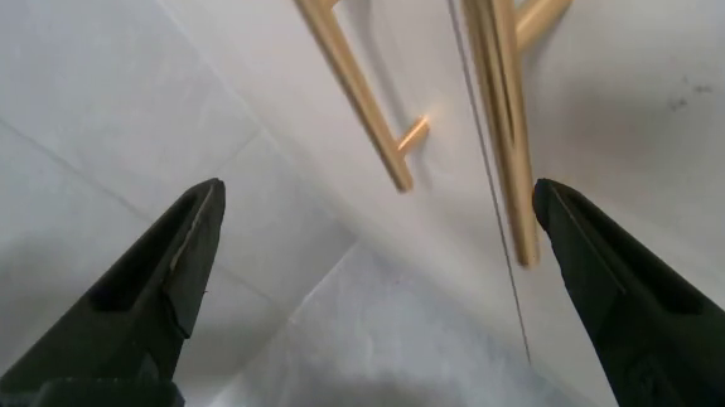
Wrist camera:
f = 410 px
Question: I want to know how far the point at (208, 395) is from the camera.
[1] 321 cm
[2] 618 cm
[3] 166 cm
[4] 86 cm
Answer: 4

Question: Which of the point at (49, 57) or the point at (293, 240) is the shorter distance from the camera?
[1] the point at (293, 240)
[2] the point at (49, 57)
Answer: 2

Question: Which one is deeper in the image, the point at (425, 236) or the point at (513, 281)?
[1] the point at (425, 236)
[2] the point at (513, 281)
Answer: 1

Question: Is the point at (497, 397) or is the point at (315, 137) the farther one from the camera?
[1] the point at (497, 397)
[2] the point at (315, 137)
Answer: 1

